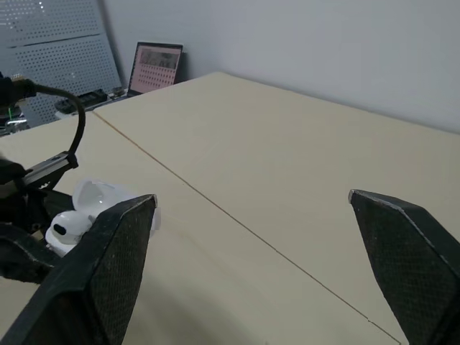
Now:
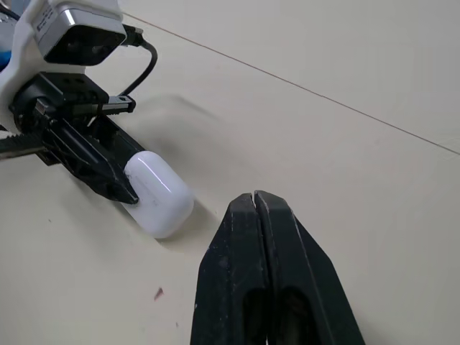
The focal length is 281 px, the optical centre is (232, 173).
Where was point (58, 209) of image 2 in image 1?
out of view
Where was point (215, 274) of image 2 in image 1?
on the gripper
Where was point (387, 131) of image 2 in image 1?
[359, 321]
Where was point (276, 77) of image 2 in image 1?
[250, 230]
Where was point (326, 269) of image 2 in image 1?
on the gripper
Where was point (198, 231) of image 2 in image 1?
out of view
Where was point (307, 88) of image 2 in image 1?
[280, 250]
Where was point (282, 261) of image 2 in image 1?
on the gripper
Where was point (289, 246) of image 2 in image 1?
on the gripper
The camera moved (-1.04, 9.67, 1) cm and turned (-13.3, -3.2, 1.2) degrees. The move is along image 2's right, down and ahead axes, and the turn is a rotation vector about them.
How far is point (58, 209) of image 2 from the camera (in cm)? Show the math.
Match in image 1: out of view, so can't triangulate
Estimated depth ≈ 21.9 cm
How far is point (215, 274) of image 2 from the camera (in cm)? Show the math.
Match in image 1: it moves with the camera, so can't triangulate
Estimated depth ≈ 6.2 cm
